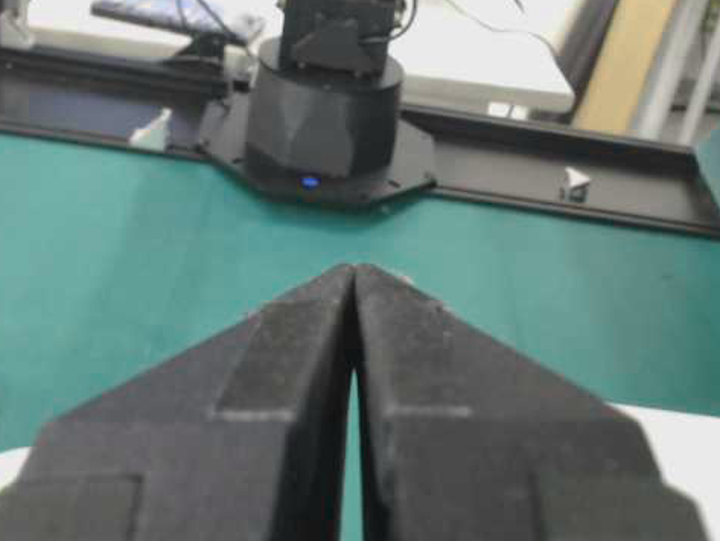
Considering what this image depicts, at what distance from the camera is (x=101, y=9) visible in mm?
1115

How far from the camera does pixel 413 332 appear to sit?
11.8 centimetres

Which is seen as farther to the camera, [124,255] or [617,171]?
[617,171]

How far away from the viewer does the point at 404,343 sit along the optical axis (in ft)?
0.373

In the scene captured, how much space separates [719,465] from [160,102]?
563 mm

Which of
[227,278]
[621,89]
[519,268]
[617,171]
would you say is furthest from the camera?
[621,89]

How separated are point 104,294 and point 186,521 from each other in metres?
0.572

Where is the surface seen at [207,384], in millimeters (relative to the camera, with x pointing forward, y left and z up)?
(99, 15, -11)

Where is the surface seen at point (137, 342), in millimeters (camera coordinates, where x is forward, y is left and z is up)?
(596, 134, -43)

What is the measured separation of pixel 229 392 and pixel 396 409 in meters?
0.017

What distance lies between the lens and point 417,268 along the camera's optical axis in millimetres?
723

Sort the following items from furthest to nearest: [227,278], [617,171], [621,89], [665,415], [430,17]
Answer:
1. [621,89]
2. [430,17]
3. [617,171]
4. [227,278]
5. [665,415]

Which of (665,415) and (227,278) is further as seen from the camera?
(227,278)

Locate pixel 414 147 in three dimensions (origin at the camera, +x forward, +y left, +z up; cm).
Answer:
(85.3, -4.7, 10.7)

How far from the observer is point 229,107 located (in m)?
0.845

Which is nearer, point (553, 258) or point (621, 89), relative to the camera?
point (553, 258)

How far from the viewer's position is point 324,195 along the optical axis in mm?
753

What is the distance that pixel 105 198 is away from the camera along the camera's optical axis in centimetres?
72.8

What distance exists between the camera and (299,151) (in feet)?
2.517

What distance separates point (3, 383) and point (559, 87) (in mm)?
860

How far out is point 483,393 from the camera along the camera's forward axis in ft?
0.317

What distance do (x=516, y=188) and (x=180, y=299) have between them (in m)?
0.348
